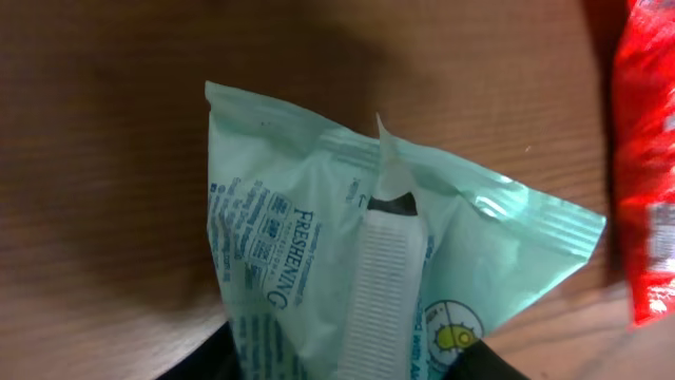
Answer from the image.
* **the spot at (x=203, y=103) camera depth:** 11 cm
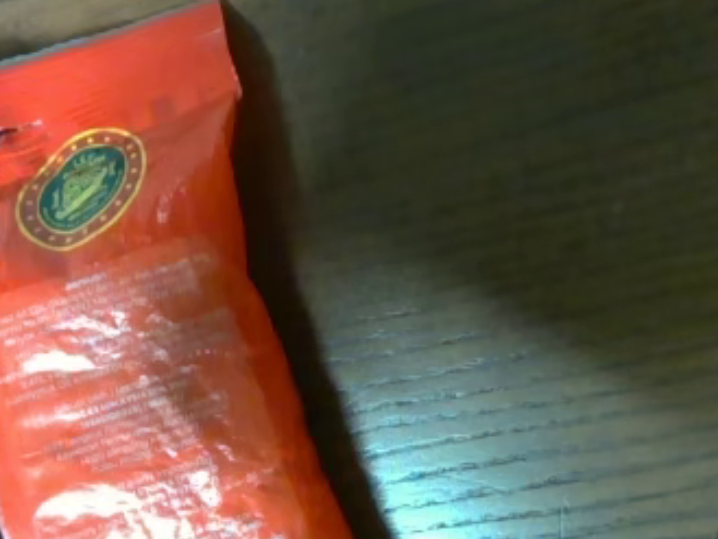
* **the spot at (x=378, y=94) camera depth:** 15 cm
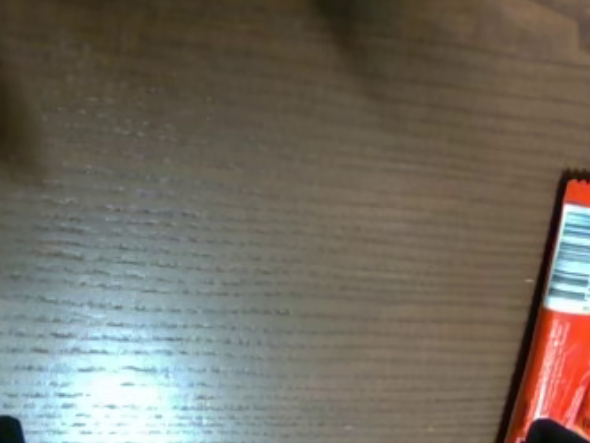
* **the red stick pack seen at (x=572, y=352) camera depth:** 19 cm
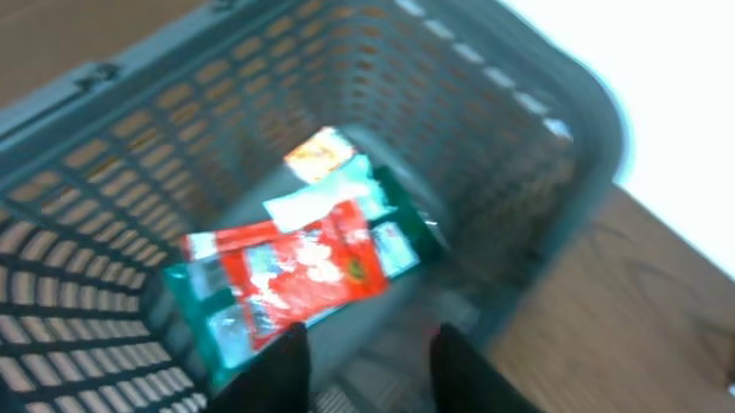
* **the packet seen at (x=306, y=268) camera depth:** 43 cm
